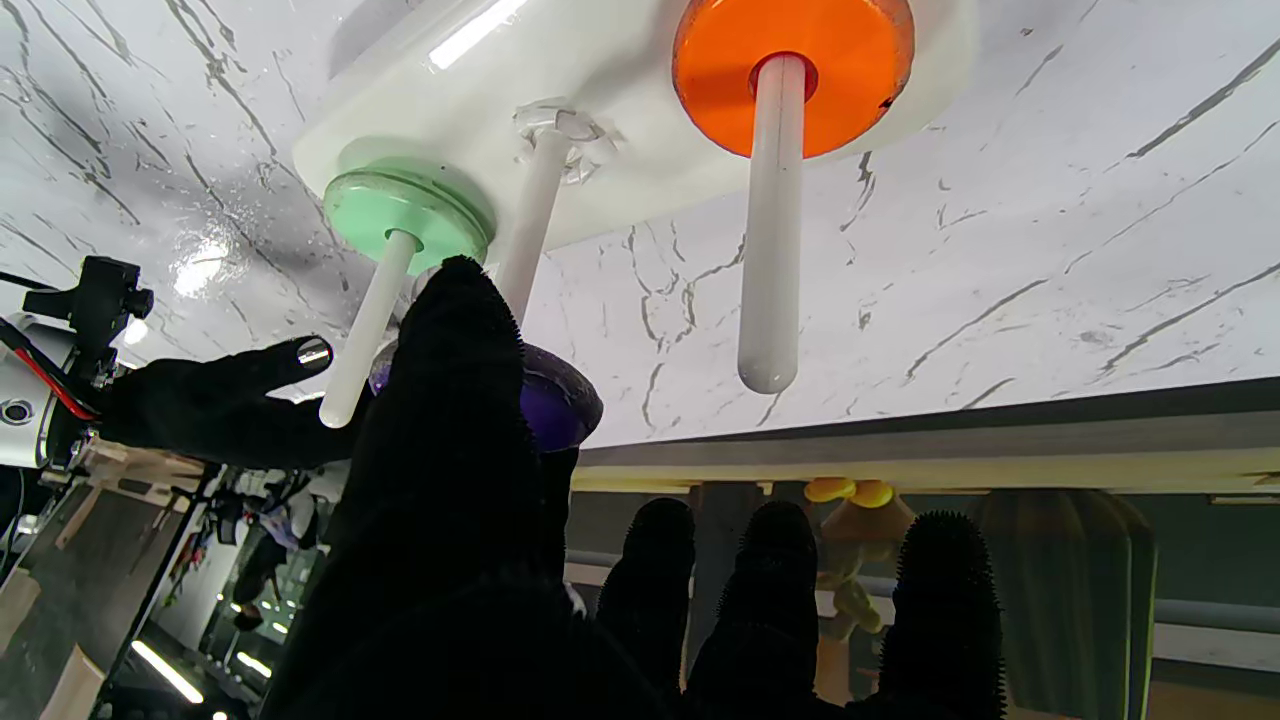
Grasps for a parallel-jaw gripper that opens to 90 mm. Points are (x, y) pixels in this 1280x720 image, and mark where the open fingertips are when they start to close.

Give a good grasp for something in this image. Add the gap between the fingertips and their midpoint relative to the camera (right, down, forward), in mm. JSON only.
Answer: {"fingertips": [[491, 160], [597, 200]], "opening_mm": 32, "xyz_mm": [-22, -57, 160]}

